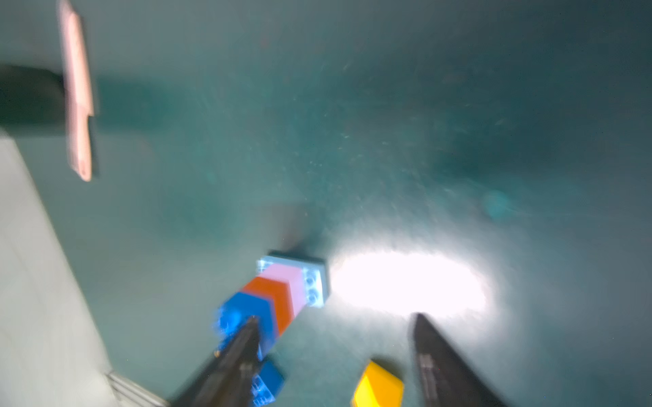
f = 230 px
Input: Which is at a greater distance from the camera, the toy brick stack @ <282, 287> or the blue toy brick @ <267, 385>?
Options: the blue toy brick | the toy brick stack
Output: the blue toy brick
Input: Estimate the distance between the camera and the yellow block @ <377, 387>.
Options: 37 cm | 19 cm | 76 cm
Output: 19 cm
